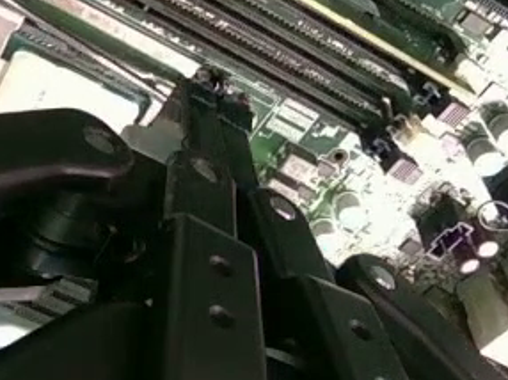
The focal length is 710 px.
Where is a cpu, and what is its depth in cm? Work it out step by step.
Position in the image: (73, 86)
Opposite edges: (0, 79), (135, 101)
Span in the image = √((135 - 0)² + (101 - 79)²) = 137 px
Actual span ≈ 3.8 cm
Distance from the camera = focal length · actual span / span in the image = 710 · 3.8 / 137 = 19.7 cm
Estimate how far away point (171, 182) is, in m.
0.114
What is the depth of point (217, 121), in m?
0.148
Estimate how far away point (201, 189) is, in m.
0.115
